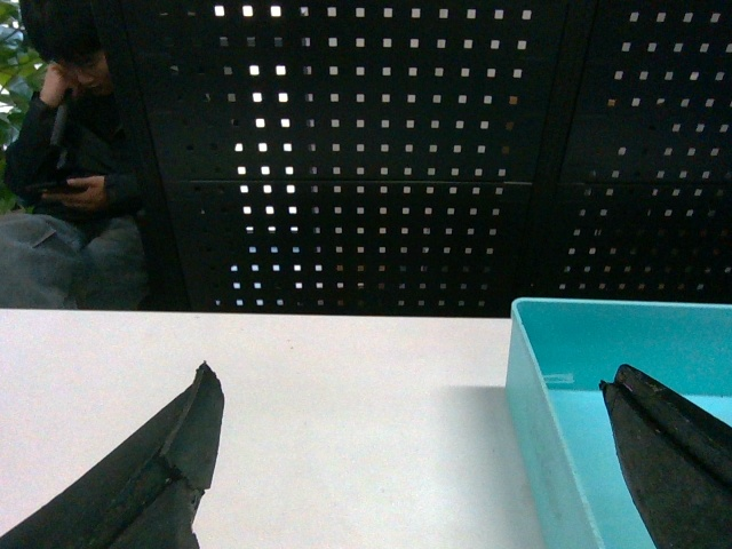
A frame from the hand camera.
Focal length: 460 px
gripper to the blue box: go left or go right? Right
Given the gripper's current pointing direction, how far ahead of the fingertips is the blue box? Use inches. Approximately 3.6 inches
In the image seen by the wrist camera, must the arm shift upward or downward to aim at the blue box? Down
